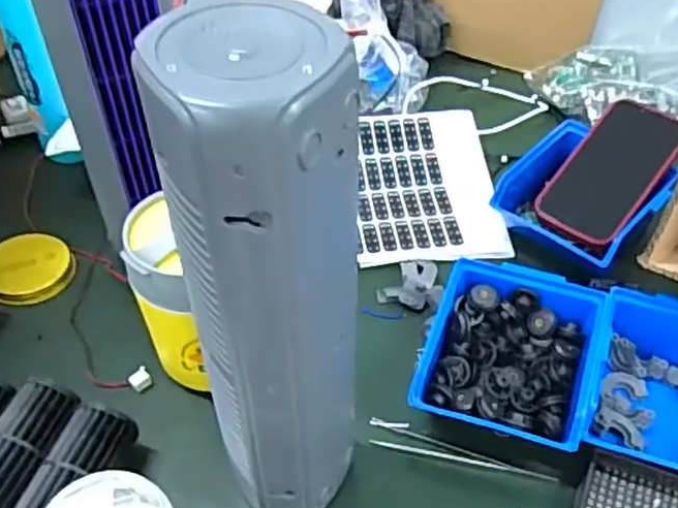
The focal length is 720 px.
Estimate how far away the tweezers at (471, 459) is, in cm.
51.1
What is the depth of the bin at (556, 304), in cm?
52.6
